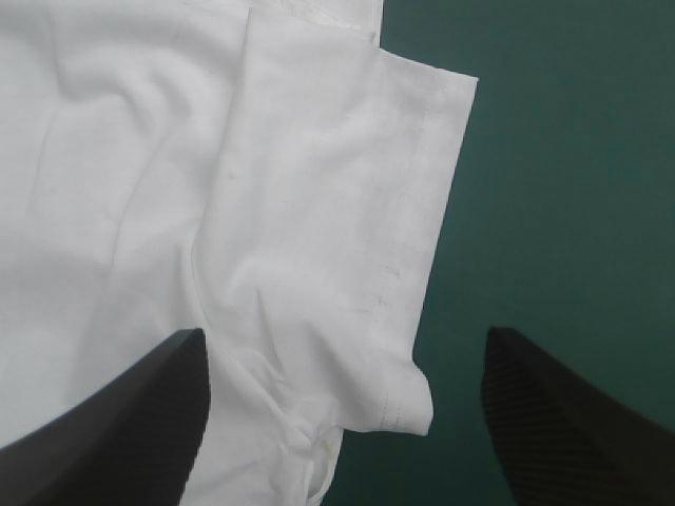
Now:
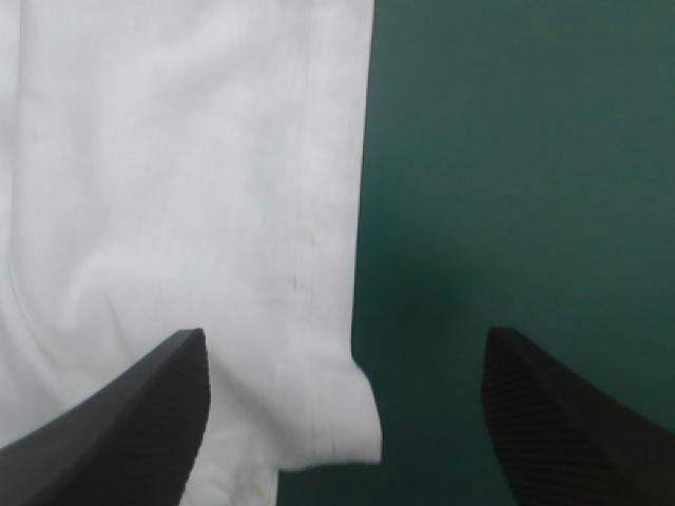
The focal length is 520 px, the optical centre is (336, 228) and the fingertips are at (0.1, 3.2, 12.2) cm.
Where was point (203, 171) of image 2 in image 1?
[329, 214]
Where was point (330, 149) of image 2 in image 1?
[420, 212]
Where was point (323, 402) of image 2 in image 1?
[395, 386]
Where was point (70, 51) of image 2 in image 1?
[260, 124]
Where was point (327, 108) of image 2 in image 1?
[422, 186]
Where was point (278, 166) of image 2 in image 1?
[382, 218]
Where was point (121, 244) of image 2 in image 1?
[267, 254]
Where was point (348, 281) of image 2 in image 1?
[418, 305]
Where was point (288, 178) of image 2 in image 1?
[387, 228]
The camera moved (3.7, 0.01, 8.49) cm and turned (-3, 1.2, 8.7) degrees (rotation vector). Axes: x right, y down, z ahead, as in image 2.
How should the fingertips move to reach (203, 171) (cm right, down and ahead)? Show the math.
Match in image 1: (329, 214)
Lens distortion: small
Corrected for the turn = (329, 214) rotated by (3, -1.2, -8.7) degrees = (314, 189)
Parallax in x = 314 - 203 = 111 px
Pixels from centre = 314 - 336 = -22 px
Depth = (focal length * move right - pixels from centre * move ahead) / parallax = (520 * 3.7 - (-22) * 8.49) / 111 = (1924 - (-186.78)) / 111 = 2110.78 / 111 = 19.0 cm
Right of the camera = (x - centre x) * depth / focal length = (203 - 336) * 19.0 / 520 = -4.9 cm
Down from the camera = (y - centre y) * depth / focal length = (171 - 228) * 19.0 / 520 = -2.1 cm
Offset = (right, down, depth) - fingertips = (-4.9, -2.1, 19.0) - (0.1, 3.2, 12.2) = (-5.0, -5.3, 6.8) cm
Would closing now pinch that exact spot? no
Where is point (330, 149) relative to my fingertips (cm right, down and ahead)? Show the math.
Match in image 1: (420, 212)
Lens distortion: small
Corrected for the turn = (420, 212) rotated by (3, -1.2, -8.7) degrees = (404, 173)
Parallax in x = 404 - 330 = 74 px
Pixels from centre = 404 - 336 = 68 px
Depth = (focal length * move right - pixels from centre * move ahead) / parallax = (520 * 3.7 - 68 * 8.49) / 74 = (1924 - 577.32) / 74 = 1346.68 / 74 = 18.2 cm
Right of the camera = (x - centre x) * depth / focal length = (330 - 336) * 18.2 / 520 = -0.2 cm
Down from the camera = (y - centre y) * depth / focal length = (149 - 228) * 18.2 / 520 = -2.8 cm
Offset = (right, down, depth) - fingertips = (-0.2, -2.8, 18.2) - (0.1, 3.2, 12.2) = (-0.3, -6.0, 6.0) cm
Would closing now pinch that exact spot? no
